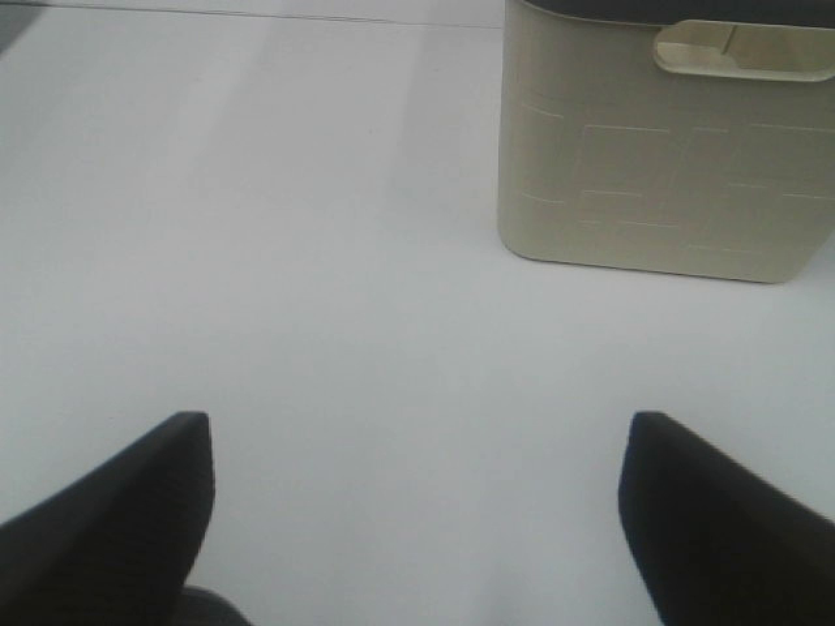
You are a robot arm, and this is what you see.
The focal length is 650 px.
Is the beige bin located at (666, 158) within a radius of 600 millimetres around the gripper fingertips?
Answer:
Yes
